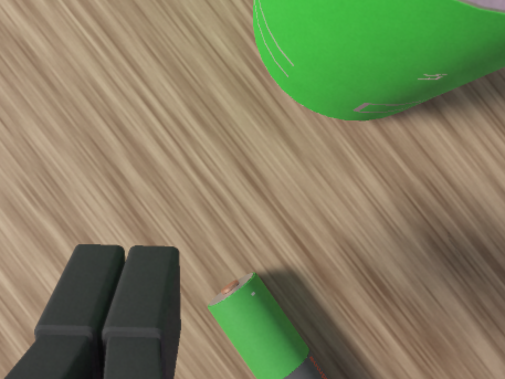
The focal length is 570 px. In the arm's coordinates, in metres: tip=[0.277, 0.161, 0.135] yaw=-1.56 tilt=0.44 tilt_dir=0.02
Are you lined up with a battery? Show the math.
Battery: at (282, 360)
Where the gripper would land: (169, 249)
Error right in the picture ≈ 0.036 m
Error up in the picture ≈ -0.029 m
Picture right, in the arm's axes = (cos(yaw), sin(yaw)) = (cos(-1.56), sin(-1.56)) = (0.011, -1.000)
Picture up, in the arm's axes = (-sin(yaw), cos(yaw)) = (1.000, 0.011)
Move = error right * picture right + error up * picture up = 0.036 * (0.011, -1.000) + (-0.029) * (1.000, 0.011) = (-0.029, -0.036) m
Target = tip + move = (0.277, 0.161) + (-0.029, -0.036) = (0.248, 0.125) m
Distance to move = sqrt((-0.029)^2 + (-0.036)^2) = 0.046 m
Lined up (within 0.02 m)? 0.046 >= 0.02, so no
